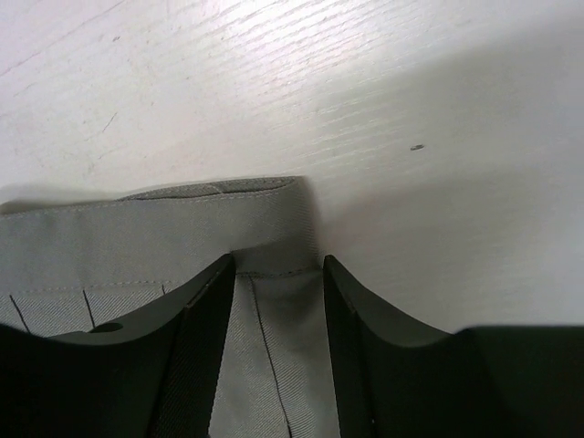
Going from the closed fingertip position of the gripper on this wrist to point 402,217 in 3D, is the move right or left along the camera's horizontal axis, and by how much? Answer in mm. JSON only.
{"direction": "right", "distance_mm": 48}

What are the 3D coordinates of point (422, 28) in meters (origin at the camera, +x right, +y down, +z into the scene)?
(0.039, -0.058, 0.106)

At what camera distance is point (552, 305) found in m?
0.13

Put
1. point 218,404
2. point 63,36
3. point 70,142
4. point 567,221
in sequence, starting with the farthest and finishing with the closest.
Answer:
point 218,404 > point 70,142 > point 63,36 > point 567,221

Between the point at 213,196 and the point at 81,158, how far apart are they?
0.07 meters

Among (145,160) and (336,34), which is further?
(145,160)

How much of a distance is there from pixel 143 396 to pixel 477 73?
0.395ft

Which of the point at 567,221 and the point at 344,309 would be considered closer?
the point at 344,309

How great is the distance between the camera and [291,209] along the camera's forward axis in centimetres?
14.0

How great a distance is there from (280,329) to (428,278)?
68 mm

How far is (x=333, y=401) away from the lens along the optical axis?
0.17m

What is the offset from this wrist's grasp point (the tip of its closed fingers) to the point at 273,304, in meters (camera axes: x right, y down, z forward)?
(-0.002, 0.019, 0.008)

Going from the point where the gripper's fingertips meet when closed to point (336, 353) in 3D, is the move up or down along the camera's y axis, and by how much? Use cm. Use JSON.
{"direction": "down", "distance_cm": 2.4}

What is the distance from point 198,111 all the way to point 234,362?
0.12 meters

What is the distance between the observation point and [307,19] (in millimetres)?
113

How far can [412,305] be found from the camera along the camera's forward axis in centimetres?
15.0

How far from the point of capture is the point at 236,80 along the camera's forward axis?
5.04 inches

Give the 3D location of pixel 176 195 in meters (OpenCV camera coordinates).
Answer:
(-0.050, -0.012, 0.154)

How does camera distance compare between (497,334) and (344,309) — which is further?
(344,309)

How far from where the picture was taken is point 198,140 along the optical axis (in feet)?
0.47

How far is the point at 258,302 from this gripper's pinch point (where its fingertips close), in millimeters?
22

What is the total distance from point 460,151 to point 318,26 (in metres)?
0.06

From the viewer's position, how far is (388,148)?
124 mm

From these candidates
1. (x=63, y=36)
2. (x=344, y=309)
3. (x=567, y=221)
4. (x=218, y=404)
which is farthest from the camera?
(x=218, y=404)

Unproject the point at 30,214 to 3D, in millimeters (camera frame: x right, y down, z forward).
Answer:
(-130, -5, 175)

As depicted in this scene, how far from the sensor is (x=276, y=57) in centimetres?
12.1

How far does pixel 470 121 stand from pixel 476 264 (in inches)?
2.12
